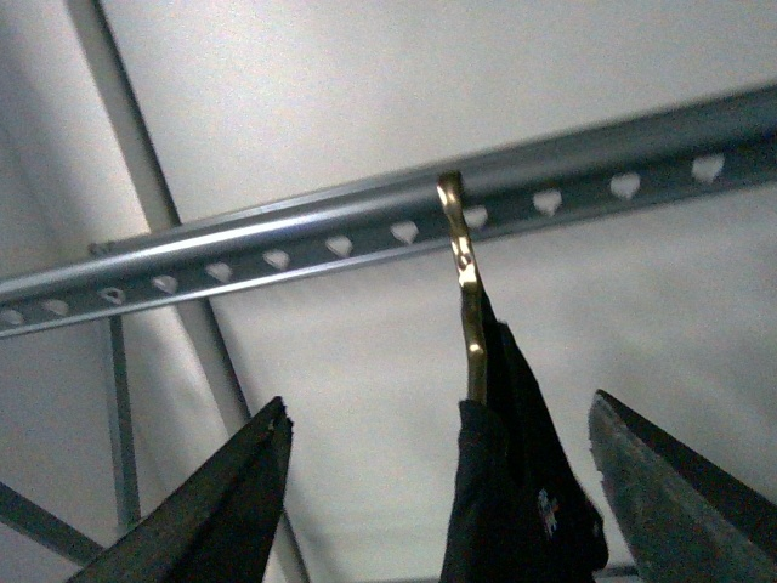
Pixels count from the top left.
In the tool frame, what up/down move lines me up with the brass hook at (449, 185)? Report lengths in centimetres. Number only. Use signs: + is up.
-2.1
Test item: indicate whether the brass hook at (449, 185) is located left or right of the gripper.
right
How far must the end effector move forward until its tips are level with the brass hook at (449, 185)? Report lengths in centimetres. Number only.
22.2
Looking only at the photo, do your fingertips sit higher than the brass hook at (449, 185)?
no
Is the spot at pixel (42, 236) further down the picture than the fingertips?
no
